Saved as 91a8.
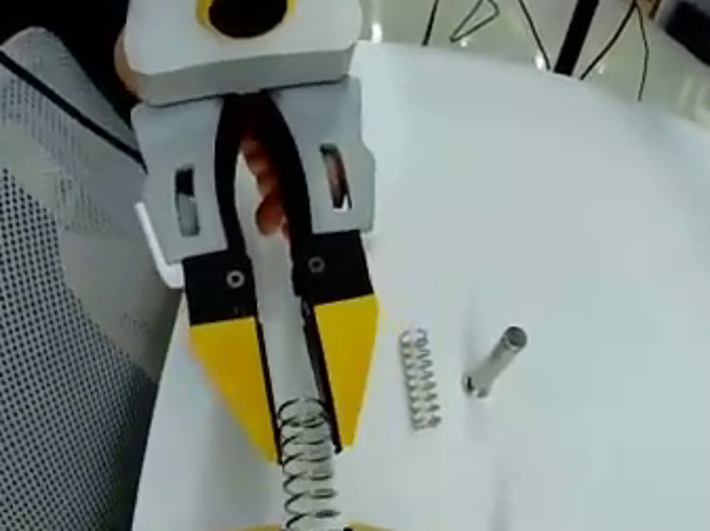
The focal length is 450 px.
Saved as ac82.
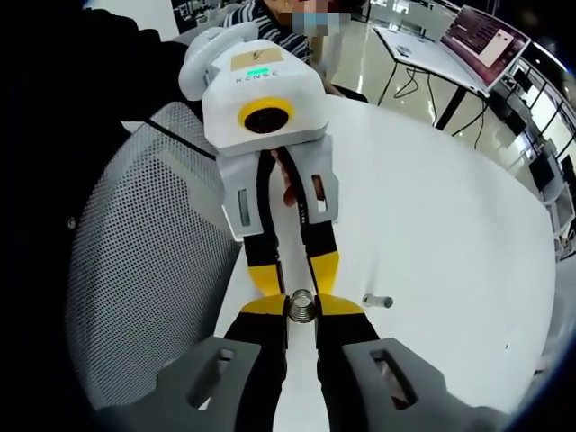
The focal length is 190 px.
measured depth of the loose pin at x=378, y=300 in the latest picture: 6.8 inches
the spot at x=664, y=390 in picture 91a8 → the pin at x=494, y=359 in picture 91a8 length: 6.2 inches
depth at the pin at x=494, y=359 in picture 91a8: 7.9 inches
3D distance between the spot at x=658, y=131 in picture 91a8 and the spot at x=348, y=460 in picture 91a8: 20.8 inches
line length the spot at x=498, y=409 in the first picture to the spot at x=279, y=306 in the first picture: 5.4 inches
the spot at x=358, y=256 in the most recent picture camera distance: 8.9 inches
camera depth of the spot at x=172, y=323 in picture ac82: 6.6 inches
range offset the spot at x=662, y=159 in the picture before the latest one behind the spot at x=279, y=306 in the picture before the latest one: 5.9 inches
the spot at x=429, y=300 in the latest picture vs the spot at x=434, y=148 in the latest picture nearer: the spot at x=429, y=300 in the latest picture
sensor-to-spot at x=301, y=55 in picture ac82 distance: 18.0 inches
